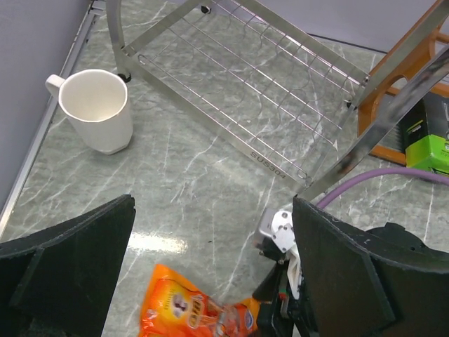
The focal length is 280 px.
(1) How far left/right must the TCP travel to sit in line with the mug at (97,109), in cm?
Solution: 17.9 to the left
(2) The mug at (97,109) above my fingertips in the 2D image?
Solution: yes
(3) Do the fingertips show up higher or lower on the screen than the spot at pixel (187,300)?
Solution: higher
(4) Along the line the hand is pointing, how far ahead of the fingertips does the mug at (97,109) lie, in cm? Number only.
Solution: 23.3
